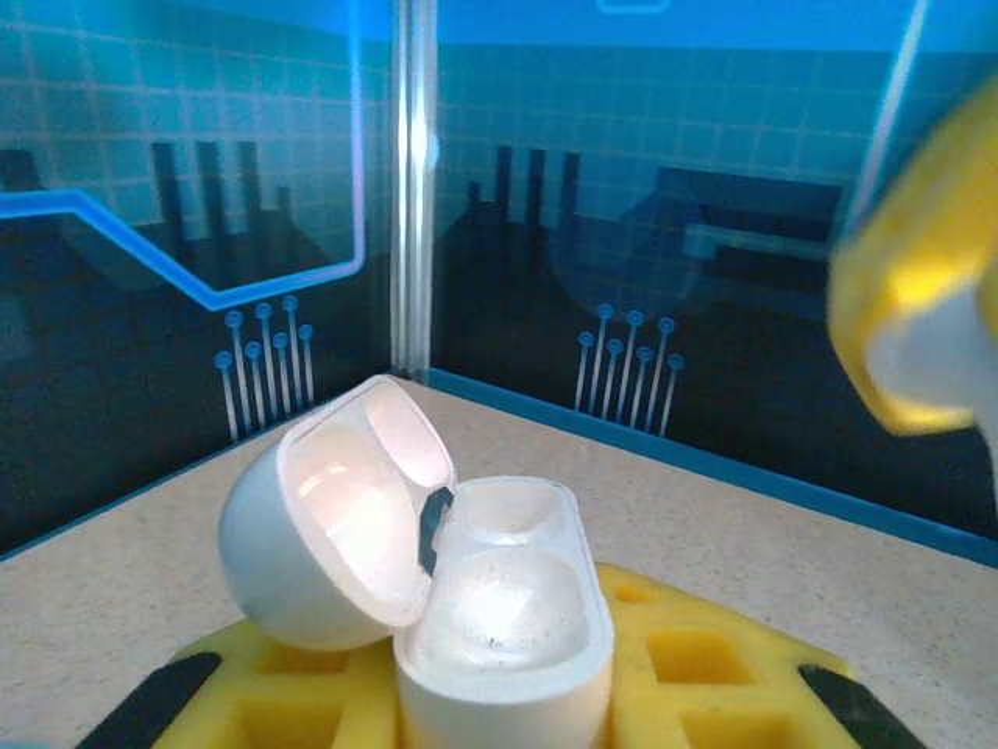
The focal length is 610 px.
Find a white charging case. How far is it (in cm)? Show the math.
Position in the image: (354, 542)
Edges: (275, 445), (605, 712)
Size in pixels = √((605 - 275)² + (712 - 445)²) = 424 px
Real size ≈ 3.8 cm
Distance = focal length × real size / size in pixels = 610 × 3.8 / 424 = 5.5 cm
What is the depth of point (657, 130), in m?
0.611
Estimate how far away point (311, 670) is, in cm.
6.2
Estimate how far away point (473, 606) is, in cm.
6.2
